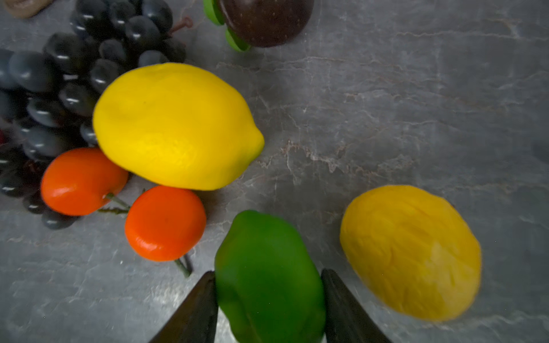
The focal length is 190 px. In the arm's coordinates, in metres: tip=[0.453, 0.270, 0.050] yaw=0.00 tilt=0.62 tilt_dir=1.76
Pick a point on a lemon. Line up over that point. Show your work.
Lemon: pixel (175, 125)
Where the gripper would land: (266, 279)
Offset right in the picture ≈ -0.036 m
Offset up in the picture ≈ 0.067 m
Picture right, in the arm's axes = (cos(yaw), sin(yaw)) = (cos(0.00), sin(0.00)) = (1.000, 0.000)
Picture up, in the arm's axes = (-sin(yaw), cos(yaw)) = (0.000, 1.000)
Move = offset right · picture right + offset up · picture up = -0.036 · (1.000, 0.000) + 0.067 · (0.000, 1.000) = (-0.036, 0.067) m
Target = tip + move = (0.453, 0.270) + (-0.036, 0.067) = (0.417, 0.337) m
Distance to move = √((-0.036)² + 0.067²) = 0.076 m
Lined up already (within 0.02 m)? 0.076 ≥ 0.02, so no
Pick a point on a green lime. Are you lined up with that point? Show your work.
Green lime: pixel (269, 285)
Where the gripper would land: (266, 279)
Offset right in the picture ≈ 0.004 m
Offset up in the picture ≈ 0.005 m (as if seen from straight overhead; perspective puts the point's pixel below the landing spot)
Picture right, in the arm's axes = (cos(yaw), sin(yaw)) = (cos(0.00), sin(0.00)) = (1.000, 0.000)
Picture up, in the arm's axes = (-sin(yaw), cos(yaw)) = (0.000, 1.000)
Move = offset right · picture right + offset up · picture up = 0.004 · (1.000, 0.000) + 0.005 · (0.000, 1.000) = (0.004, 0.005) m
Target = tip + move = (0.453, 0.270) + (0.004, 0.005) = (0.457, 0.275) m
Distance to move = √(0.004² + 0.005²) = 0.006 m
Lined up (within 0.02 m)? 0.006 < 0.02, so yes
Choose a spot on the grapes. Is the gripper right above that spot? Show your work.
Grapes: pixel (75, 59)
Where the gripper would land: (266, 279)
Offset right in the picture ≈ -0.095 m
Offset up in the picture ≈ 0.104 m
Picture right, in the arm's axes = (cos(yaw), sin(yaw)) = (cos(0.00), sin(0.00)) = (1.000, 0.000)
Picture up, in the arm's axes = (-sin(yaw), cos(yaw)) = (0.000, 1.000)
Move = offset right · picture right + offset up · picture up = -0.095 · (1.000, 0.000) + 0.104 · (0.000, 1.000) = (-0.095, 0.104) m
Target = tip + move = (0.453, 0.270) + (-0.095, 0.104) = (0.358, 0.374) m
Distance to move = √((-0.095)² + 0.104²) = 0.141 m
Lined up (within 0.02 m)? 0.141 ≥ 0.02, so no
